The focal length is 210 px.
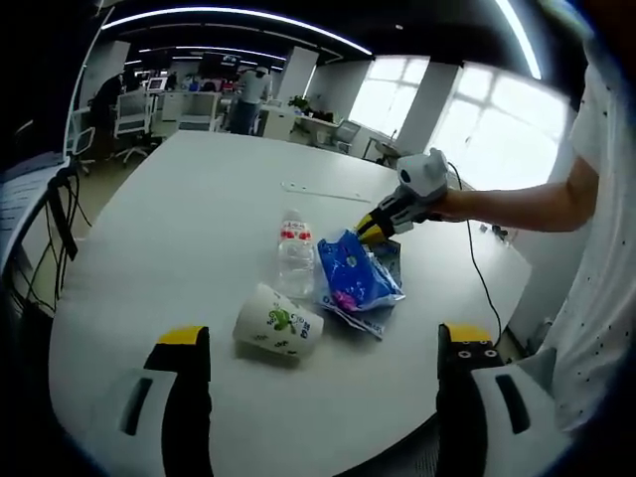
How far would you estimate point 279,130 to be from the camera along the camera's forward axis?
2904 mm

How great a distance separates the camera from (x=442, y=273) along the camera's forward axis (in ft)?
1.558

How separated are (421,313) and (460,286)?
216mm

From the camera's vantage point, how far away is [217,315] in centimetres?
21.8

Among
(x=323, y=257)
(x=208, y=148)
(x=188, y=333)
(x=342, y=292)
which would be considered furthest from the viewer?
(x=208, y=148)

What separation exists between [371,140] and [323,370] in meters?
3.482

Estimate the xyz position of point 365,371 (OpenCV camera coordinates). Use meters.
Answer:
(0.052, 0.170, 0.221)

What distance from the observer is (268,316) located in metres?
0.185

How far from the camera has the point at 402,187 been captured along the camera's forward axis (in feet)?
1.145

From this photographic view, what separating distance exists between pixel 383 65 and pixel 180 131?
449.3 centimetres

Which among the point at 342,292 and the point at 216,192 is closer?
the point at 342,292

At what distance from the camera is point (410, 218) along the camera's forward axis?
0.320 m

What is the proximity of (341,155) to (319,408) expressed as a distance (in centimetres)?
119.9

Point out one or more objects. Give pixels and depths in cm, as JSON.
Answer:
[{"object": "table", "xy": [179, 218], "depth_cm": 32.2}]

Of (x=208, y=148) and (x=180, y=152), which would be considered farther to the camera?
(x=208, y=148)

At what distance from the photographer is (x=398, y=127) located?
3.139 m

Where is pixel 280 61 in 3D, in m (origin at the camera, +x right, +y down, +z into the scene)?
(-1.256, -5.069, 4.396)

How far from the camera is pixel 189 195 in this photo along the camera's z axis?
0.386 metres
